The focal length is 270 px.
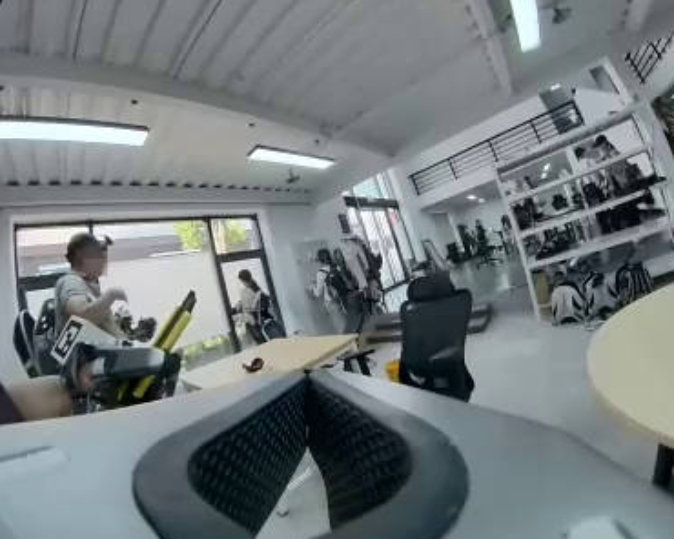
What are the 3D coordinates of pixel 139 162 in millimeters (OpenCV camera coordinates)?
(-2115, -1109, 2361)

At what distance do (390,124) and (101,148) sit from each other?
3.432 meters

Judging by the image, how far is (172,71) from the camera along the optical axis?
4.739ft

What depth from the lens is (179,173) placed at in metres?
2.950

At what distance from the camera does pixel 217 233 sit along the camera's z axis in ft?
13.105

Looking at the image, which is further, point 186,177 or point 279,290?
point 279,290

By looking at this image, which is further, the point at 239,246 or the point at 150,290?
the point at 239,246

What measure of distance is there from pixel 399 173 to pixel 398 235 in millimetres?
1352

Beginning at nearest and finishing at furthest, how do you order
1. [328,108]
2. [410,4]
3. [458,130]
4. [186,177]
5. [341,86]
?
1. [410,4]
2. [341,86]
3. [328,108]
4. [186,177]
5. [458,130]

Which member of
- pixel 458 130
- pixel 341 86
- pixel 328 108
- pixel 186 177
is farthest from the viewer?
pixel 458 130

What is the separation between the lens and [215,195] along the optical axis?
12.107ft

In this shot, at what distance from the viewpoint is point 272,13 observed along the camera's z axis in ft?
4.195

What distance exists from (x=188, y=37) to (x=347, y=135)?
7.407 ft

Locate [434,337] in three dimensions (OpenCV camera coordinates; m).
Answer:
(0.593, 0.420, 1.644)

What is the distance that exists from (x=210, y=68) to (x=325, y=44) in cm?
90.5

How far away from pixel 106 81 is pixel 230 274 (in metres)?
3.182

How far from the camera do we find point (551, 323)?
2701 millimetres

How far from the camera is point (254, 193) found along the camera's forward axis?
4.250 meters

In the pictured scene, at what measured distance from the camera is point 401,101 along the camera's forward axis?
2845 millimetres

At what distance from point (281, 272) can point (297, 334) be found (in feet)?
3.443

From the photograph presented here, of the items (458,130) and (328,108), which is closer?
(328,108)

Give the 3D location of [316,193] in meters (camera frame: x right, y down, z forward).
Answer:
(-0.383, -1.417, 4.994)

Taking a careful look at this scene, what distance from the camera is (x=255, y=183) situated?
159.14 inches
